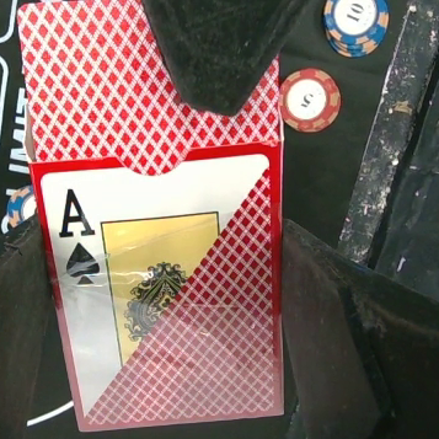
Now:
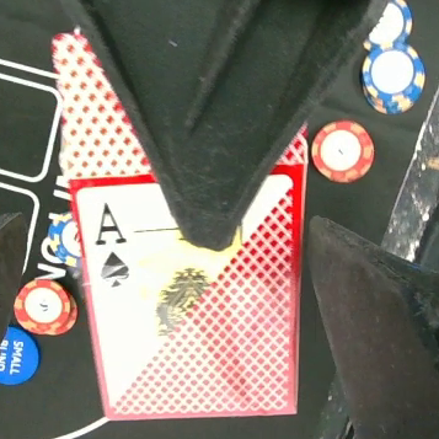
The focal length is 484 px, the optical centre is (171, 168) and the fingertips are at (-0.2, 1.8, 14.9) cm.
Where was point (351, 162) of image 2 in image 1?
[317, 111]
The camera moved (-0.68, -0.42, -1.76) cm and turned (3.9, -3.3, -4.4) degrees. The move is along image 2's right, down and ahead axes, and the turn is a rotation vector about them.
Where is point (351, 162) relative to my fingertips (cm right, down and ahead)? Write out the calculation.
Match in image 1: (317, 111)
Lens distortion: small
Corrected for the turn = (317, 111) rotated by (-3.9, 3.3, 4.4) degrees = (350, 156)
Shift in y = 156 - 162 = -6 px, too small to triangulate
Depth: about 33.6 cm
Right of the camera = (x - centre x) * depth / focal length = (351 - 171) * 33.6 / 484 = 12.5 cm
Down from the camera = (y - centre y) * depth / focal length = (162 - 168) * 33.6 / 484 = -0.4 cm
From the fingertips = (right, down, depth) - fingertips = (12.5, -0.4, 33.6) - (-0.2, 1.8, 14.9) = (12.7, -2.2, 18.7) cm
Is that point where the fingertips would close? no
